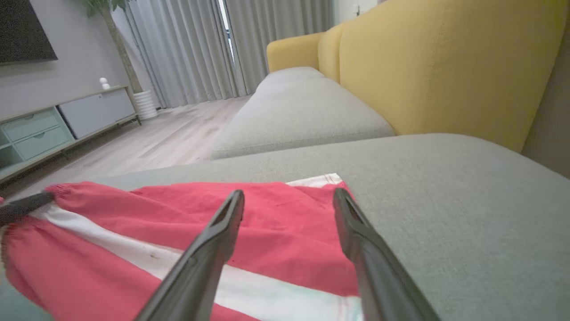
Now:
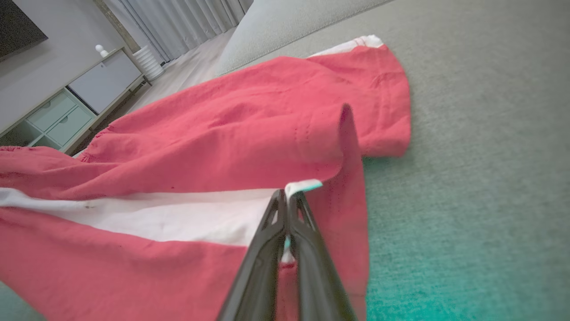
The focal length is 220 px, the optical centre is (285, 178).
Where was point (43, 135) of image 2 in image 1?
[10, 145]
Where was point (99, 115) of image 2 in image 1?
[77, 139]
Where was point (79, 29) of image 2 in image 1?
[91, 60]
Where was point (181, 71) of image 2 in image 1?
[174, 120]
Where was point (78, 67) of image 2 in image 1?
[74, 91]
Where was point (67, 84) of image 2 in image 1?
[58, 104]
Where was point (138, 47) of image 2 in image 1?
[140, 89]
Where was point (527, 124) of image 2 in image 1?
[410, 272]
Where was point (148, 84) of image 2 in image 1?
[138, 123]
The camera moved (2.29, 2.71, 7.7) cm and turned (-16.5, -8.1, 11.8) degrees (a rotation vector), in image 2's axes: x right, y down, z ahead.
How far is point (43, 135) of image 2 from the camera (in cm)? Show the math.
Match in image 1: (10, 145)
Lens distortion: too large to triangulate
Estimated depth: about 154.8 cm
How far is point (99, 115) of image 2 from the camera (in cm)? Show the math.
Match in image 1: (77, 139)
Lens distortion: too large to triangulate
Estimated depth: about 195.8 cm
